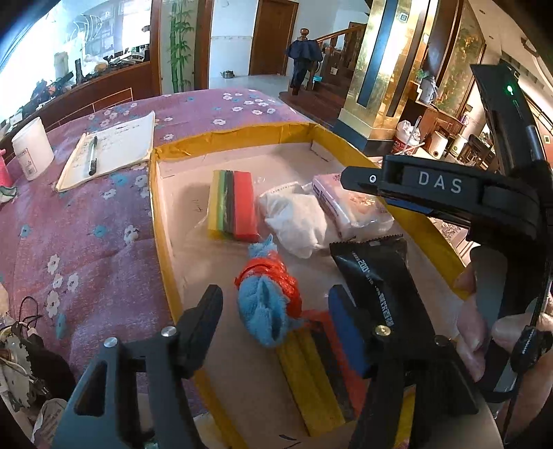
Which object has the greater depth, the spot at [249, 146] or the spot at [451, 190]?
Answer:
The farther one is the spot at [249, 146].
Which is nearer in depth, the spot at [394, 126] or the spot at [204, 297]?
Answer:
That's the spot at [204, 297].
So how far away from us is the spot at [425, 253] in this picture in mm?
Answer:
Close to 186 mm.
